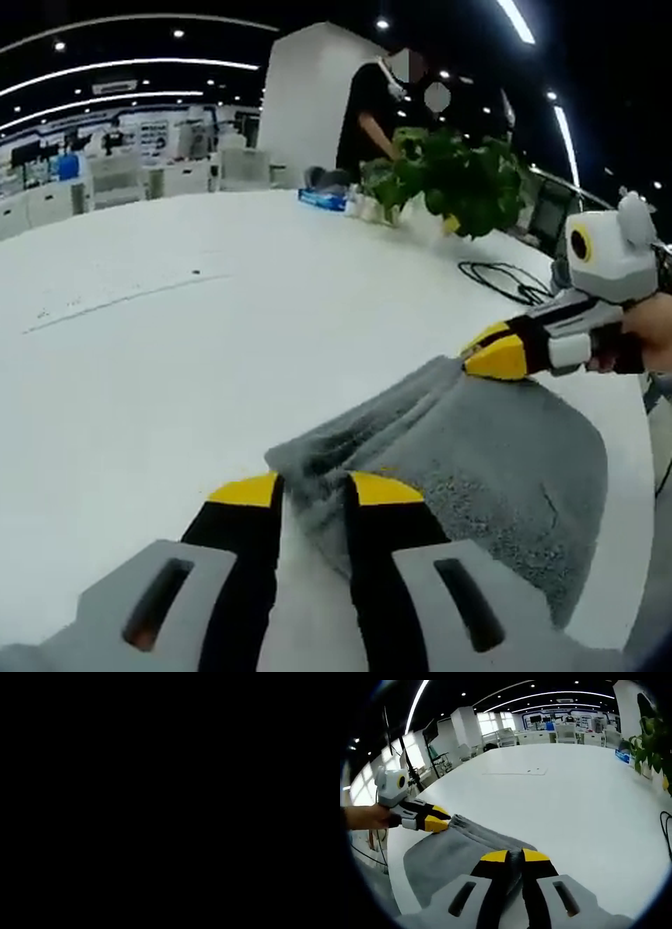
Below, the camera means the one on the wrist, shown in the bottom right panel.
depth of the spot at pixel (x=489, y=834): 166 mm
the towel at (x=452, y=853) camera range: 141 mm
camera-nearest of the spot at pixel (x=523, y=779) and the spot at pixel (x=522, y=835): the spot at pixel (x=522, y=835)
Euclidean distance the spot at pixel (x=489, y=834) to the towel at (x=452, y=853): 73 mm
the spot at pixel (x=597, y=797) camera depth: 196 mm
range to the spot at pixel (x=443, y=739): 3715 mm
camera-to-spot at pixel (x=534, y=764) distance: 429 mm
